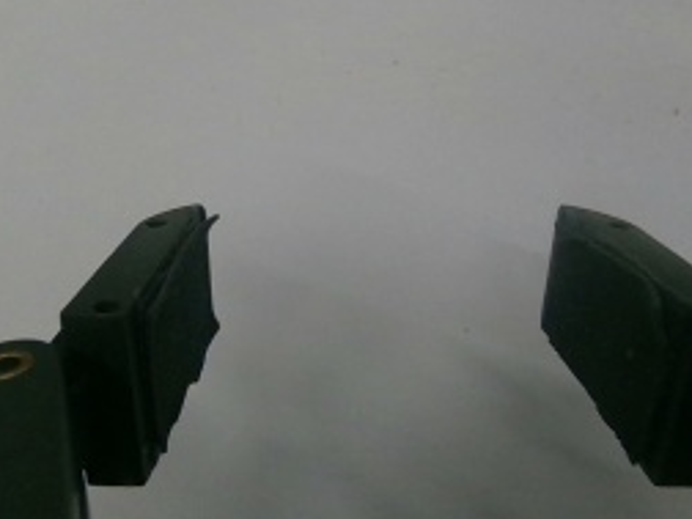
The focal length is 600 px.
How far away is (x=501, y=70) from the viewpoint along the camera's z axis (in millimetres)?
165

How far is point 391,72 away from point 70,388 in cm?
13.2

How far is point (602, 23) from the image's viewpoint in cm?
17.1

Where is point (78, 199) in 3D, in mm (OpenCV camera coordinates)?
(-72, -16, 158)

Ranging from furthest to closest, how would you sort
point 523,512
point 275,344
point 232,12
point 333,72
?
point 232,12 > point 333,72 > point 275,344 > point 523,512

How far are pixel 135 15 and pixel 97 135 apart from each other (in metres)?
0.059

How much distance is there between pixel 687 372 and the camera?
0.070m

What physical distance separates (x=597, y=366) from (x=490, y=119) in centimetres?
8.6

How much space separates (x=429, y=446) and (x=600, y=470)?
0.030 meters

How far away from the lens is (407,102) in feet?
0.533

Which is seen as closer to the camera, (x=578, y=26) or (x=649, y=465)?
(x=649, y=465)

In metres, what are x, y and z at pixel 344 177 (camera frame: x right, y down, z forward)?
(0.000, -0.021, 0.150)

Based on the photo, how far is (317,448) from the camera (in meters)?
0.114

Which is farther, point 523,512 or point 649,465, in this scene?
point 523,512

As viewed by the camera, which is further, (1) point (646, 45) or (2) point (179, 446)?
(1) point (646, 45)

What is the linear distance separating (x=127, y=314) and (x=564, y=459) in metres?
0.081

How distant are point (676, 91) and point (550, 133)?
0.035m

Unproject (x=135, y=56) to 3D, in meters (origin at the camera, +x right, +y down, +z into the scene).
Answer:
(-0.068, -0.066, 0.189)

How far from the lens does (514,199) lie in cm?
14.1

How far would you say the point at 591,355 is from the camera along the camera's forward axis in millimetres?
87

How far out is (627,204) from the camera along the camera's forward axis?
0.136m

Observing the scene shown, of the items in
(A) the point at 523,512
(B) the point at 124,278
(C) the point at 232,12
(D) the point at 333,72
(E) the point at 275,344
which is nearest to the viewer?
(B) the point at 124,278

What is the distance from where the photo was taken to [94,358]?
6.8 centimetres
